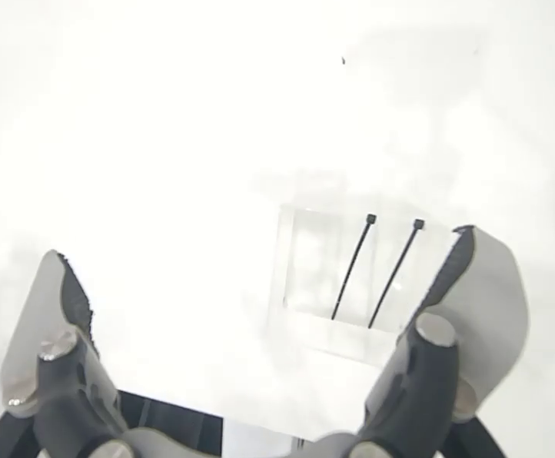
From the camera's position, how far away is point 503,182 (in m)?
0.22

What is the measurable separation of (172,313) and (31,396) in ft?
0.77

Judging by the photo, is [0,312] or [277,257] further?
[0,312]

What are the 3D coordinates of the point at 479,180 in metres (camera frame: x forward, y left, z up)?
(0.220, -0.122, 0.029)

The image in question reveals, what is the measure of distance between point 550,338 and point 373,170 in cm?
15.4

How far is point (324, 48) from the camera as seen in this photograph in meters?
0.22

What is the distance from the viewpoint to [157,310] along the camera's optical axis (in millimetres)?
297

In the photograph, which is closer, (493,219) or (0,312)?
(493,219)

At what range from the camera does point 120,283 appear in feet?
0.98

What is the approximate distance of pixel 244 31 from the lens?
22.9cm

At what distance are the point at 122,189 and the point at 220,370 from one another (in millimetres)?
175

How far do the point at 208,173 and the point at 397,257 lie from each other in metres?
0.15

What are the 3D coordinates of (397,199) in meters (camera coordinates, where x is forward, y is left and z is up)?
(0.233, -0.078, 0.019)

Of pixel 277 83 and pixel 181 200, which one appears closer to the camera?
pixel 277 83

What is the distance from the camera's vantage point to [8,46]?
0.27 meters

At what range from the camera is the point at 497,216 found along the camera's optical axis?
22.3 cm

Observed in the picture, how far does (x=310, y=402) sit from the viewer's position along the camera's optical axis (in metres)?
0.28

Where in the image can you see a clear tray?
(301, 263)
